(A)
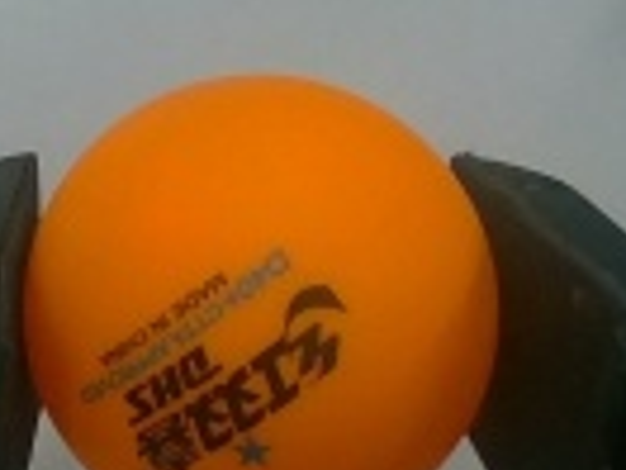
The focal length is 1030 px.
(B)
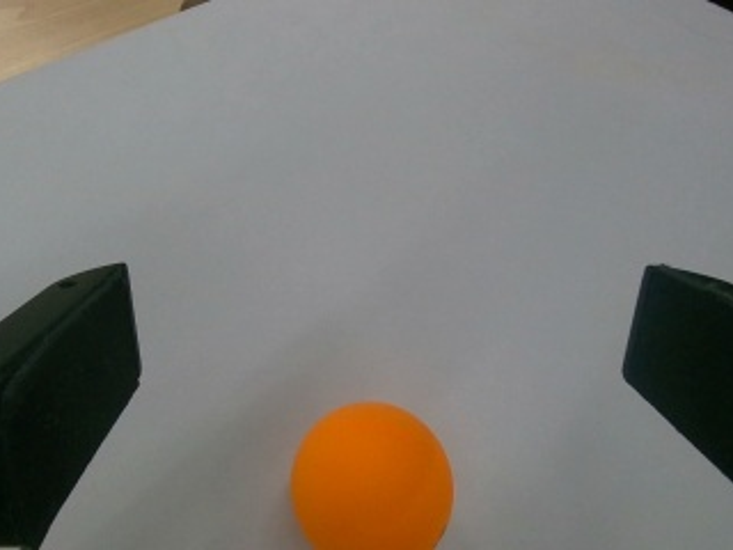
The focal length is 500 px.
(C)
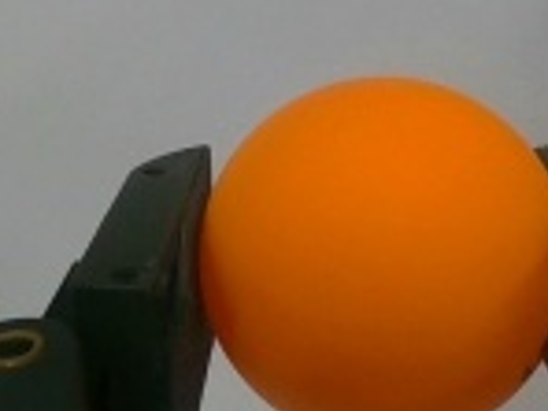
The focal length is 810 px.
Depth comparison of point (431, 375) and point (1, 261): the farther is point (1, 261).
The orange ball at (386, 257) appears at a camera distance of 0.082 m.
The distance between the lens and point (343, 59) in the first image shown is 0.187 m.
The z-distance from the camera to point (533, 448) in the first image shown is 0.090 m.
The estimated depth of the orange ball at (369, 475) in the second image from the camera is 0.111 m.
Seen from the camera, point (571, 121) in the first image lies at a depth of 0.197 m.
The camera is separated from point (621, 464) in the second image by 0.161 m.
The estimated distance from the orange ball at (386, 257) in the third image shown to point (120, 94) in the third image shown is 0.184 m.
